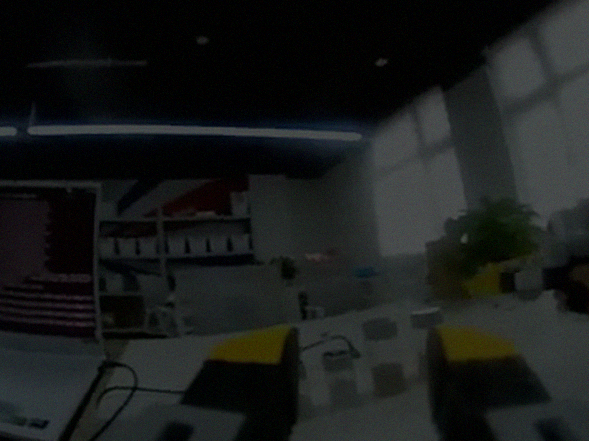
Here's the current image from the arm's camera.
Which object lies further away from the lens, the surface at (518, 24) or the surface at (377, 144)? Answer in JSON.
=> {"answer": "surface at (377, 144)"}
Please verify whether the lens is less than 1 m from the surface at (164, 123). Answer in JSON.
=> {"answer": false}
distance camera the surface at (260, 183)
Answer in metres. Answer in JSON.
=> {"answer_m": 5.76}
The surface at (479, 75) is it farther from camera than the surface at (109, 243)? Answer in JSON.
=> {"answer": false}
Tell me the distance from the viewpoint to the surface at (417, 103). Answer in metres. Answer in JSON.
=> {"answer_m": 3.70}
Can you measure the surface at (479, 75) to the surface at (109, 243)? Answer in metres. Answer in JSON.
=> {"answer_m": 5.32}
